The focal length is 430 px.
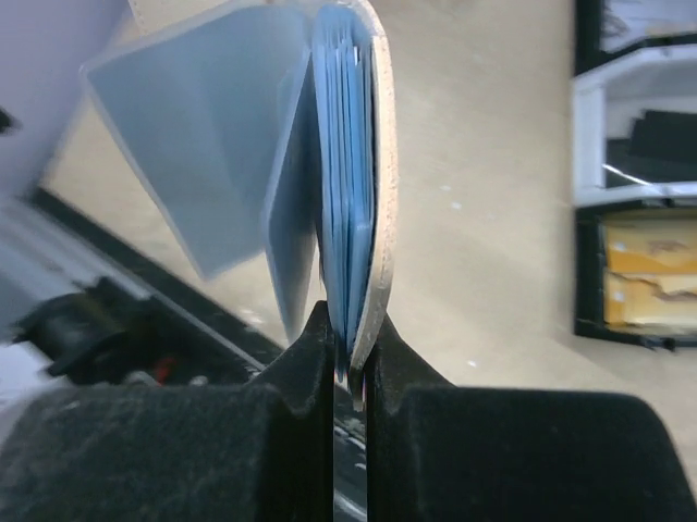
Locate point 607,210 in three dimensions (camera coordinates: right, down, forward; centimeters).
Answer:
(21.9, -4.9, 37.0)

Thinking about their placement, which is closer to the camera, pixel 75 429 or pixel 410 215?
pixel 75 429

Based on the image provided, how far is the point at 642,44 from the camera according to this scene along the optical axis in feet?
1.150

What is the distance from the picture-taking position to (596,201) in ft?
1.246

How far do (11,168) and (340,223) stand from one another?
65.7 centimetres

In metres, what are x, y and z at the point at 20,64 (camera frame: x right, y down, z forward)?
(-0.391, -0.236, 0.493)

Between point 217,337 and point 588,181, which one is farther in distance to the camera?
point 217,337

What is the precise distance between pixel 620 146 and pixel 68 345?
0.541 m

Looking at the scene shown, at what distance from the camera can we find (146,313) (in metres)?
0.512

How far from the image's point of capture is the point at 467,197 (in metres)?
0.449

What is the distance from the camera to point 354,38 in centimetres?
8.9

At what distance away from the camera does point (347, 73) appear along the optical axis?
87mm

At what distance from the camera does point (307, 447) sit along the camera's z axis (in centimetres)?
6.0

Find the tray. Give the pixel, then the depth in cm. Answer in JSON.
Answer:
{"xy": [636, 218], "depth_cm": 38.7}

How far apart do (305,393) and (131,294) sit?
1.729 feet

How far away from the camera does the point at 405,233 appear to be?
0.462m

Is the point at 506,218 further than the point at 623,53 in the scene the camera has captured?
Yes

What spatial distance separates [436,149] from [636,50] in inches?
7.49
